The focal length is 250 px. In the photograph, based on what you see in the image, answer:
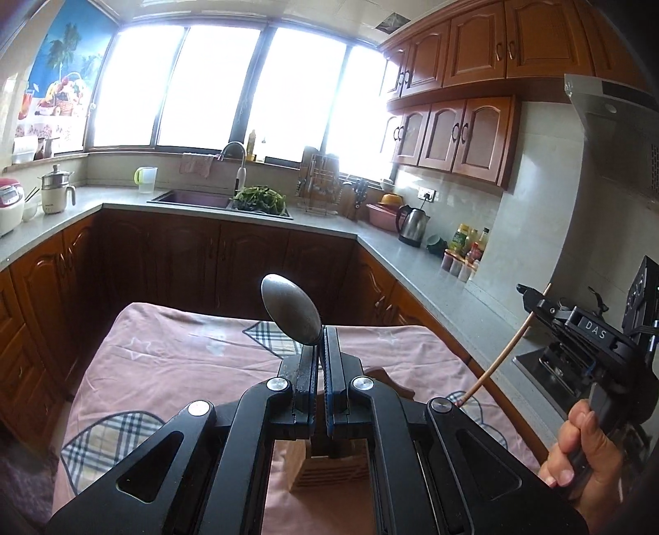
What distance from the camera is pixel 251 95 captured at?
1.51 meters

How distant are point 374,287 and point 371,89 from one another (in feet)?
5.35

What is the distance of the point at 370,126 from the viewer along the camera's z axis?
1.80 m

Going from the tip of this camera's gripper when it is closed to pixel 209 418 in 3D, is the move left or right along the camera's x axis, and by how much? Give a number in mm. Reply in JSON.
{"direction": "left", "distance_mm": 31}

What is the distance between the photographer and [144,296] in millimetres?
1206

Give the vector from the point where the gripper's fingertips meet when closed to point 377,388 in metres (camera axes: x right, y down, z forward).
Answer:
(0.020, 0.004, -0.056)

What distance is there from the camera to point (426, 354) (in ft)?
1.85

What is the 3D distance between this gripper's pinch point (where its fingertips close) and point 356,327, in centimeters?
51.2

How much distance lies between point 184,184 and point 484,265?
1790 millimetres

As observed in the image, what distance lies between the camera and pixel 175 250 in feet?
3.79

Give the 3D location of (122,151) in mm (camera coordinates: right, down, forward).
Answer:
(-1479, -905, 1354)

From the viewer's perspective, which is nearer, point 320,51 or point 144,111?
point 144,111

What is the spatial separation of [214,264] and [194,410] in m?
1.28

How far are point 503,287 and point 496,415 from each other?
1.840ft

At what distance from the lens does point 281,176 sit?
1.64m

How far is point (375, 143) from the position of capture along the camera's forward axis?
1.76m

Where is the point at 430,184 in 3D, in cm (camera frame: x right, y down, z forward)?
(78.0, -59.4, 156.6)

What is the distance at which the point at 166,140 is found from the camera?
1499 mm

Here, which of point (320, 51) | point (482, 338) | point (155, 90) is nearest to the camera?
point (482, 338)

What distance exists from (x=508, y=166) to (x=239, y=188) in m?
1.45

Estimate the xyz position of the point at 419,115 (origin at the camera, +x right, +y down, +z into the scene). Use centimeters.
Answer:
(62.1, -94.3, 125.3)

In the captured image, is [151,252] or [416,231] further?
[416,231]

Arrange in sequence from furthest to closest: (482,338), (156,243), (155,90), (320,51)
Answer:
(320,51), (155,90), (156,243), (482,338)

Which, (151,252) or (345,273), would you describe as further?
(345,273)

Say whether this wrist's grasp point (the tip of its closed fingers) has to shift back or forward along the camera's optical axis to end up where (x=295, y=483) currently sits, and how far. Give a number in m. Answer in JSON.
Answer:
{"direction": "forward", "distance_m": 0.085}

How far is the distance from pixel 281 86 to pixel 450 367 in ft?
6.57

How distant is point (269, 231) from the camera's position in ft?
4.07
